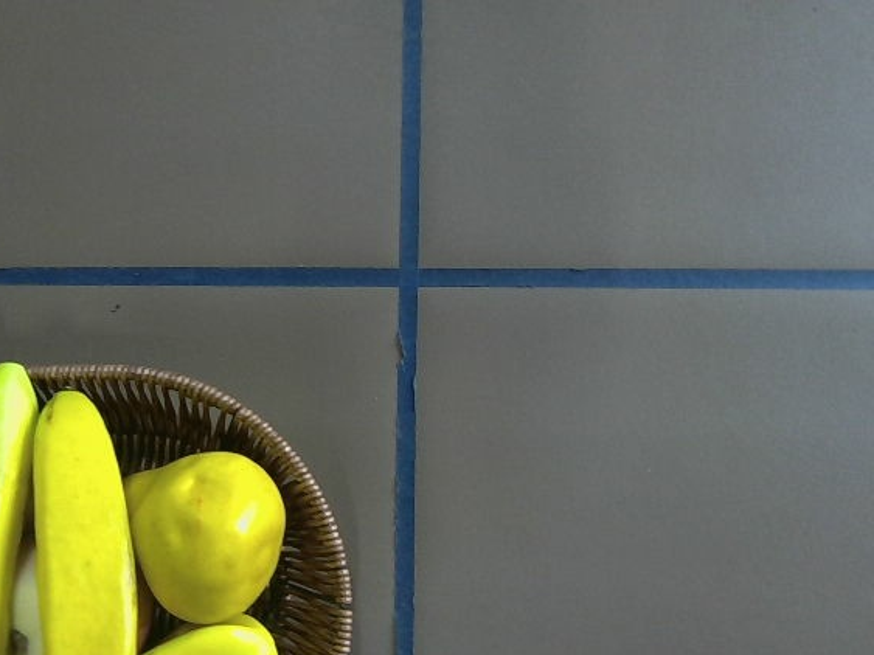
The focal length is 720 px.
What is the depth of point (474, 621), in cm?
37.4
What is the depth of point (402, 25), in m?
0.386
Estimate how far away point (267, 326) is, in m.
0.385
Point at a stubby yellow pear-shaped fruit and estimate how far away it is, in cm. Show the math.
Pixel: (204, 533)
Endpoints: (186, 458), (238, 616)
Size in the image = √((238 − 186)² + (616 − 458)²) = 166 px
Physical size ≈ 7.5 cm
Depth = focal length × physical size / size in the image = 720 × 7.5 / 166 = 32.5 cm
